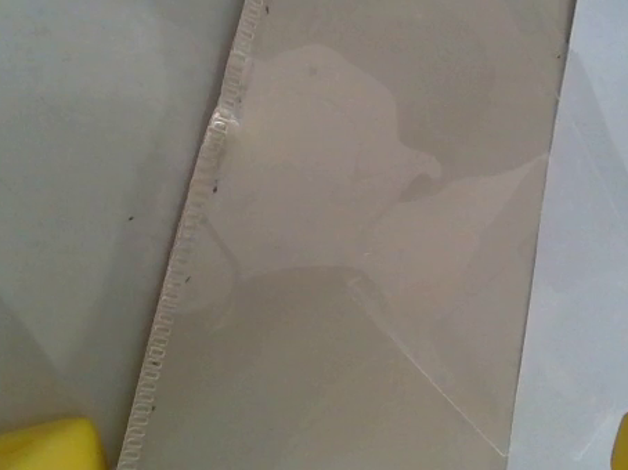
Input: How much more distant from the viewpoint is point (x=624, y=321) than the folder near (x=317, y=324)? No need to be exact.
Output: roughly 37 mm
Input: Say which is nearer to the lens: point (x=471, y=326) or point (x=140, y=231).
Output: point (x=140, y=231)
Input: Depth estimate for point (x=482, y=172), please. No need to be exact.
Output: roughly 119 mm
Input: is point (x=560, y=418) nearer to camera compared to point (x=292, y=64)
(Y/N)
Output: N
